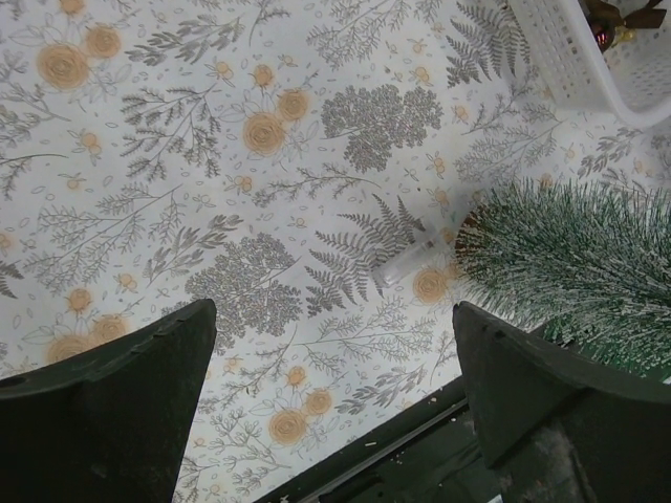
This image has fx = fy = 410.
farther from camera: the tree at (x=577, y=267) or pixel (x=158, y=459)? That would be the tree at (x=577, y=267).
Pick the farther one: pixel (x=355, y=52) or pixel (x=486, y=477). Pixel (x=486, y=477) is further away.
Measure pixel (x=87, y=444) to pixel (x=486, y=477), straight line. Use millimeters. About 526 mm, straight-line.
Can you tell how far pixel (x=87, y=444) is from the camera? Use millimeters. Somewhere near 73 mm.
